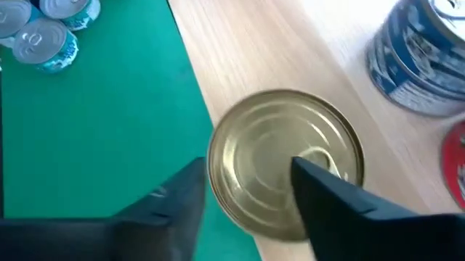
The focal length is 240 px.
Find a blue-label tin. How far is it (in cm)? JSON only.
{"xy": [402, 87], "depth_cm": 15.1}
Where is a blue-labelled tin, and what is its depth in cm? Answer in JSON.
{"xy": [78, 11], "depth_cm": 38.0}
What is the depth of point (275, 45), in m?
0.193
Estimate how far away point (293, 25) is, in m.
0.198
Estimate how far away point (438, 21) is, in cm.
11.6
